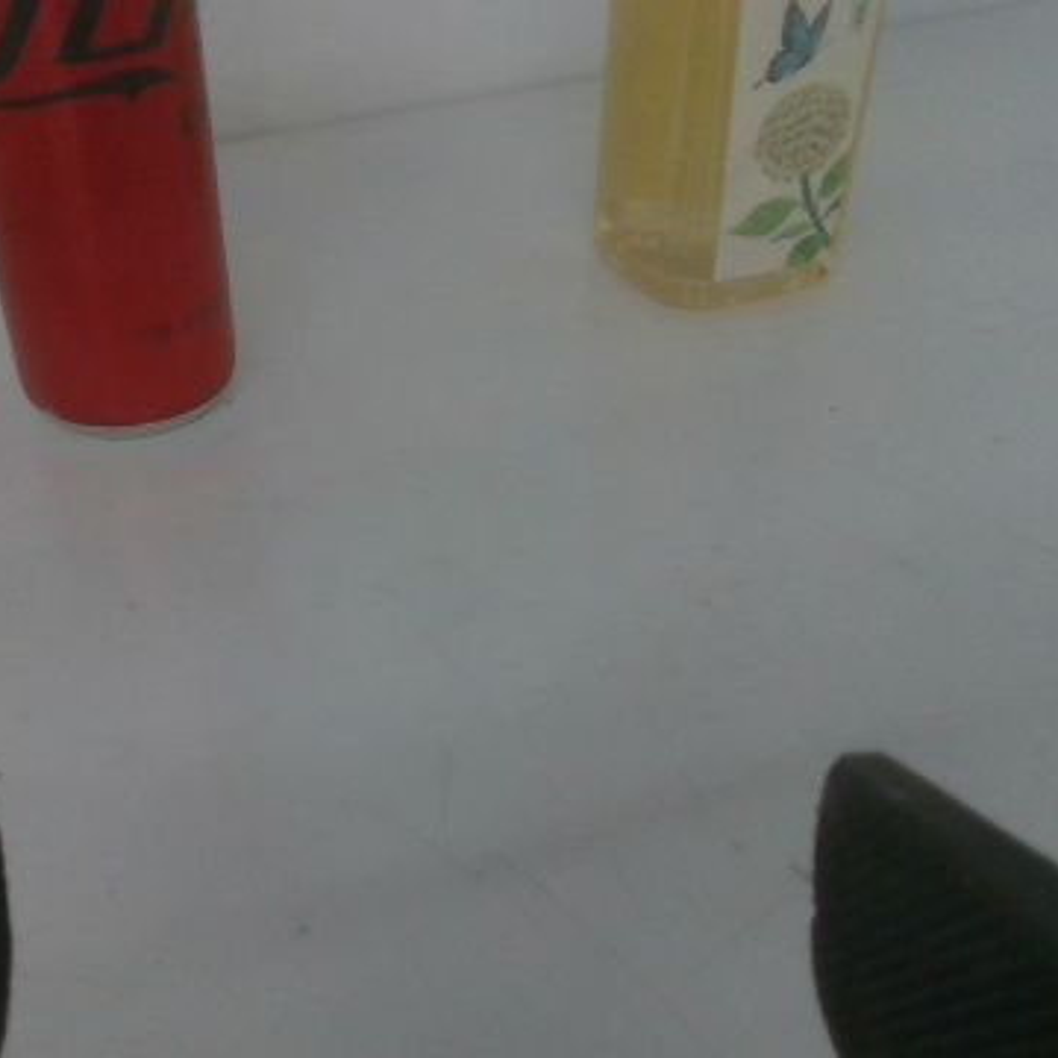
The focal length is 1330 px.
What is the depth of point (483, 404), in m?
0.352
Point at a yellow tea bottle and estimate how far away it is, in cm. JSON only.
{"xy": [733, 72], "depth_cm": 32.8}
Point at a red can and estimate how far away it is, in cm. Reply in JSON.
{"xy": [74, 72], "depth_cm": 26.5}
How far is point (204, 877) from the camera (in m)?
0.233
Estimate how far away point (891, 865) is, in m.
0.102
